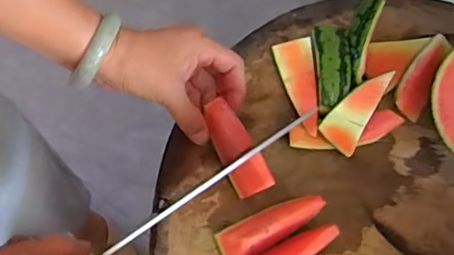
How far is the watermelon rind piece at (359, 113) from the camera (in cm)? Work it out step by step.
Edge pixels: (391, 71), (345, 156)
True size ≈ 9.0 cm
Size in pixels = √((391 - 345)² + (156 - 71)²) = 97 px
Focal length ≈ 490 px
Depth = focal length · true size / size in pixels = 490 · 9.0 / 97 = 45.5 cm
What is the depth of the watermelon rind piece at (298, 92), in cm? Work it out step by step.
Edge pixels: (296, 39), (312, 137)
True size ≈ 9.5 cm
Size in pixels = √((312 - 296)² + (137 - 39)²) = 99 px
Depth = focal length · true size / size in pixels = 490 · 9.5 / 99 = 47.0 cm
